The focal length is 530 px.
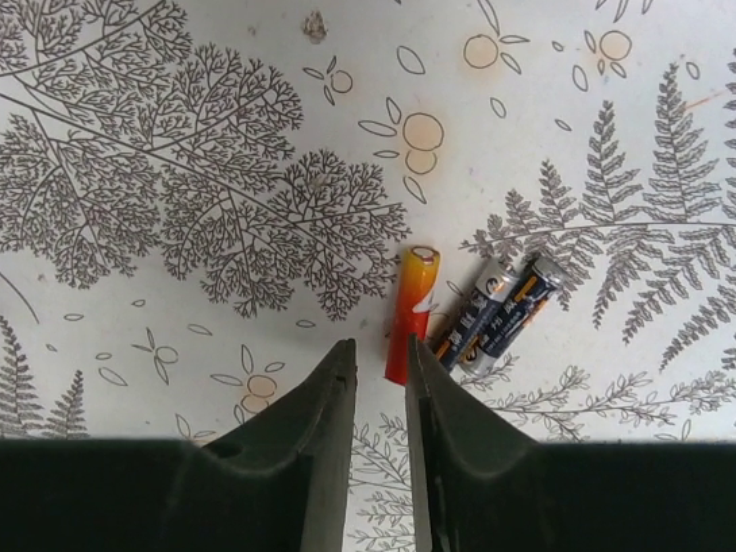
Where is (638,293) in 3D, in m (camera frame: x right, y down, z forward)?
(0.084, 0.005, 0.161)

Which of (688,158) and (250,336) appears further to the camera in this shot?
(250,336)

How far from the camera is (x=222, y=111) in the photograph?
138 millimetres

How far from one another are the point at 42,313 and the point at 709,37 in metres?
0.201

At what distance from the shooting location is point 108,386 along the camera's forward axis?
0.175 meters

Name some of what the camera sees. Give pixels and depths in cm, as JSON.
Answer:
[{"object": "red-orange battery", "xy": [409, 312], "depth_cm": 15.8}]

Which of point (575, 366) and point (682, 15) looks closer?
point (682, 15)

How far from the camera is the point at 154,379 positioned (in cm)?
17.4

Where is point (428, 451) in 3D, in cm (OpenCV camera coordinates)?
(1.1, 3.1, 9.3)

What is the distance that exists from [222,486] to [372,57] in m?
0.115

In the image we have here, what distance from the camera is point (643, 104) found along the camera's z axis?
13.7cm

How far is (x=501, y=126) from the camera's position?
0.456 feet

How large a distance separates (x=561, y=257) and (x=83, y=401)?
6.33 inches

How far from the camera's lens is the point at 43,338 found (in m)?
0.167

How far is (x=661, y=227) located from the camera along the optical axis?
15.1cm

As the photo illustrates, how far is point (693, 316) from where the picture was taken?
0.539 feet

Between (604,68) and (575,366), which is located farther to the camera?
(575,366)

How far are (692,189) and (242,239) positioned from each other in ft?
0.421
